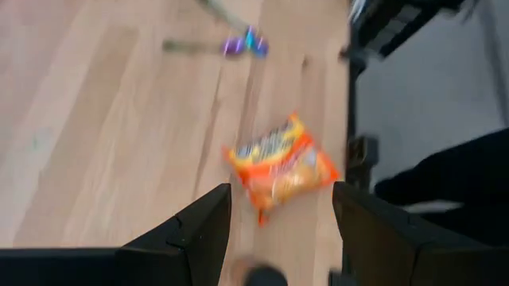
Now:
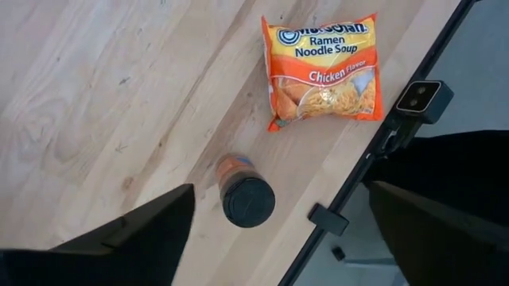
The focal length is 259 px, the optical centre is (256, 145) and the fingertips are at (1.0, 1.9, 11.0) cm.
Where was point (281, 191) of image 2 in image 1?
[293, 269]
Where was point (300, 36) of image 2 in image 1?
[251, 148]
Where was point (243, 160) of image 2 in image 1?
[250, 259]
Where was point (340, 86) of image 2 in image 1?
[296, 167]
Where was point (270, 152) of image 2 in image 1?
[270, 243]
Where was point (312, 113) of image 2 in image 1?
[285, 195]
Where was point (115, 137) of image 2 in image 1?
out of view
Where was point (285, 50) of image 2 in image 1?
[245, 162]
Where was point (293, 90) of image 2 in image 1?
[264, 187]
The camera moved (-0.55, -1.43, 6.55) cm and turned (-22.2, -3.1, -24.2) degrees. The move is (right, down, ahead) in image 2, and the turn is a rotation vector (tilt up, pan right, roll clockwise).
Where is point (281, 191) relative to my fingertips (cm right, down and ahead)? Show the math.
Same point in image 1: (293, 269)
Lens distortion: small, but the parallax is too slight for a reliable depth
Estimated depth ≈ 33.4 cm
Right of the camera = (x - centre x) * depth / focal length = (281 - 256) * 33.4 / 259 = 3.2 cm
Down from the camera = (y - centre y) * depth / focal length = (191 - 145) * 33.4 / 259 = 5.9 cm
Offset = (right, down, depth) - fingertips = (3.2, 5.9, 33.4) - (1.0, 1.9, 11.0) = (2.2, 4.0, 22.4) cm
Between the fingers? no
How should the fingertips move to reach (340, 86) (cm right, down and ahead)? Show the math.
Same point in image 1: (296, 167)
Lens distortion: small
Without the rotation = (296, 167) rotated by (22.2, 3.1, 24.2) degrees = (320, 86)
Shift in x = 320 - 340 = -20 px
Pixels from centre = 320 - 256 = 64 px
Depth = (focal length * move right - pixels from centre * move ahead) / shift = (259 * (-0.55) - 64 * 6.55) / (-20) = (-142.45 - 419.2) / (-20) = -561.65 / (-20) = 28.1 cm
Right of the camera = (x - centre x) * depth / focal length = (340 - 256) * 28.1 / 259 = 9.1 cm
Down from the camera = (y - centre y) * depth / focal length = (86 - 145) * 28.1 / 259 = -6.4 cm
Offset = (right, down, depth) - fingertips = (9.1, -6.4, 28.1) - (1.0, 1.9, 11.0) = (8.1, -8.3, 17.1) cm
Between the fingers? no
